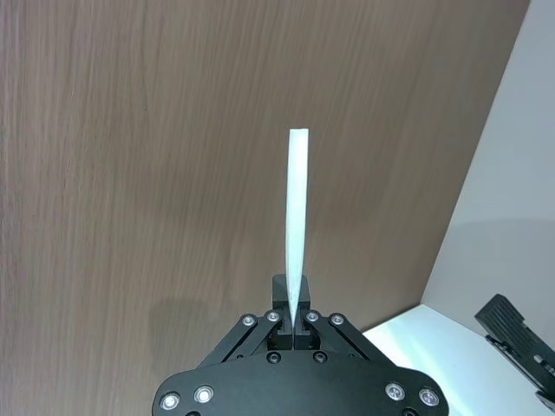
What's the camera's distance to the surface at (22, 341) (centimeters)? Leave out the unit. 21.5
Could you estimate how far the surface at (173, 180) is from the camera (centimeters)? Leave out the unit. 25.0
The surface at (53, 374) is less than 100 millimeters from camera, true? nope
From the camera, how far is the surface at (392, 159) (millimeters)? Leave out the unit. 431
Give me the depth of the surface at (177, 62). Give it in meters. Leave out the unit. 0.227
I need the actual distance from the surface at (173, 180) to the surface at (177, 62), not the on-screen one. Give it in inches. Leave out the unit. 3.2
